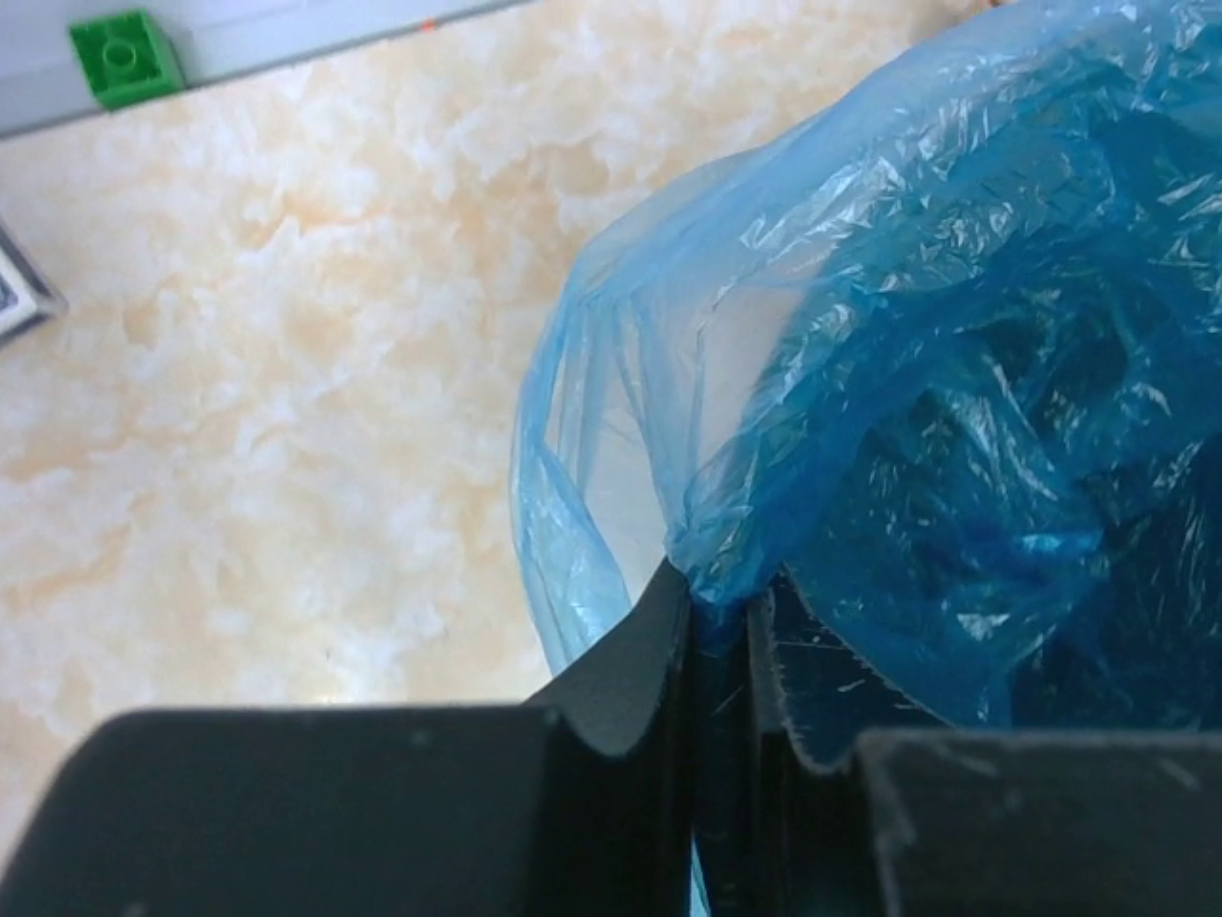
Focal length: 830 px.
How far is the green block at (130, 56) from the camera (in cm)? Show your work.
Actual size: about 3.7 cm
Opposite edges: (83, 72), (170, 43)
Size in the image = sqrt((170 - 83)^2 + (72 - 43)^2) = 92 px
Distance from the camera = focal length * actual size / size in the image = 830 * 3.7 / 92 = 33.4 cm
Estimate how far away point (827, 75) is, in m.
0.399
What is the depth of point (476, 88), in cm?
37.5
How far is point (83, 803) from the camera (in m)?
0.032
